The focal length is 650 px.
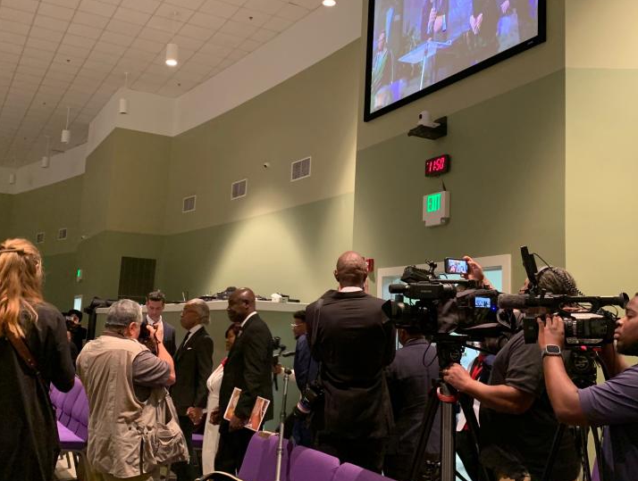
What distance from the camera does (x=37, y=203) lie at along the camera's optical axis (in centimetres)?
1669

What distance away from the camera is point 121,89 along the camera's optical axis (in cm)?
1187

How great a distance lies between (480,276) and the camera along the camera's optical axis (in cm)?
344

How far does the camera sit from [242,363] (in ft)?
13.1

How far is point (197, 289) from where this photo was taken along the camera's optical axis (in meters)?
10.8

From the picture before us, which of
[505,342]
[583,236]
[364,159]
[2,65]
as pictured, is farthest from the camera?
[2,65]

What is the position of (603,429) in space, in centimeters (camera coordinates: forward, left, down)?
(224, -97, 64)

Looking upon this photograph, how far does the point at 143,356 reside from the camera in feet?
10.1

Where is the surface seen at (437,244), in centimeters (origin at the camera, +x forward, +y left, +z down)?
(513, -93, 3)

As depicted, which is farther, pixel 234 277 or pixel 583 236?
pixel 234 277

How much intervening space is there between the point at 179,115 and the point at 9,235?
808 centimetres

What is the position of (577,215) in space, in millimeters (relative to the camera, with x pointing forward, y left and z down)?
(4129, -1618, -156)

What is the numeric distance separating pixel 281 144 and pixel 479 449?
6915 millimetres

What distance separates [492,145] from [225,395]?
2.59 m

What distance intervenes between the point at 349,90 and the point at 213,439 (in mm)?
4691

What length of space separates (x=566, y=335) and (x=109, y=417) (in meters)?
2.06

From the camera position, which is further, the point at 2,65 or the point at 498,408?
the point at 2,65

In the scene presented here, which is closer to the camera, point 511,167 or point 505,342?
point 505,342

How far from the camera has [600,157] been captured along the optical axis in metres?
4.19

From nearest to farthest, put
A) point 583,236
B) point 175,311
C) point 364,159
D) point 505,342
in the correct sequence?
1. point 505,342
2. point 583,236
3. point 364,159
4. point 175,311

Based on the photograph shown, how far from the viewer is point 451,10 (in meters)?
5.30

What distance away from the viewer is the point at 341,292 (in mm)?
3155

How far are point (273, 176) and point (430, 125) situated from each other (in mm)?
4253
